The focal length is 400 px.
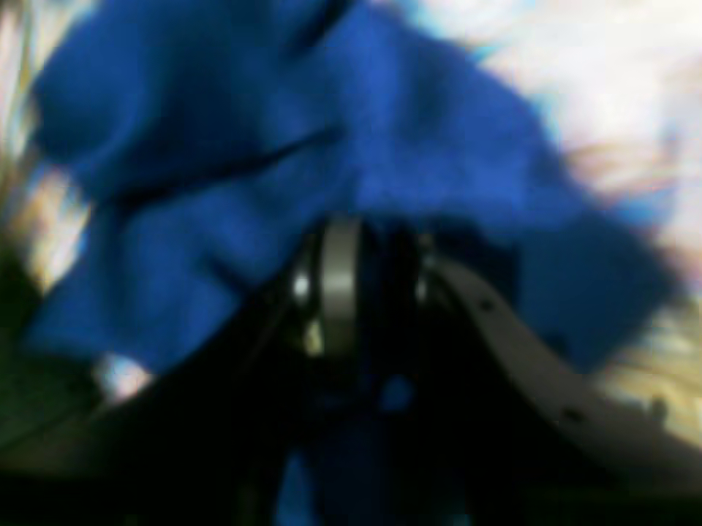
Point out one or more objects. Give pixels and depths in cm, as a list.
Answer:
- blue fabric (254, 147): 15.9 cm

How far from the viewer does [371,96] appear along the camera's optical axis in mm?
150

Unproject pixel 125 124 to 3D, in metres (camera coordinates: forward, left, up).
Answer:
(0.150, 0.082, 0.050)

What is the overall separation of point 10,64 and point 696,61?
0.297 metres

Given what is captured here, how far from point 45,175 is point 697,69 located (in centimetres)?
28.1

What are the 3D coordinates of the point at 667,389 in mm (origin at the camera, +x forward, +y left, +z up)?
(138, -114, -45)

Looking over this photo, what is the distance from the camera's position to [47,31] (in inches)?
7.83

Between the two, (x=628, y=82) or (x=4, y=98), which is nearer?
(x=628, y=82)

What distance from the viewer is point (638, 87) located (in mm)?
129

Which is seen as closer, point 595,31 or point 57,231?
point 595,31

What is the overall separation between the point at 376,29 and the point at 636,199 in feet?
0.362

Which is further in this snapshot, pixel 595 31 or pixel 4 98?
pixel 4 98

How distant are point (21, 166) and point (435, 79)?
0.694ft

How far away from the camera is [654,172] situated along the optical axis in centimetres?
13.1

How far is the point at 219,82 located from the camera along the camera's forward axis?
0.497 ft

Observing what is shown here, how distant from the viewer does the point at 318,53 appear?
0.154 m

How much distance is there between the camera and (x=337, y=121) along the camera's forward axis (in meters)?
0.158

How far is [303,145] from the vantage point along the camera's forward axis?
157mm
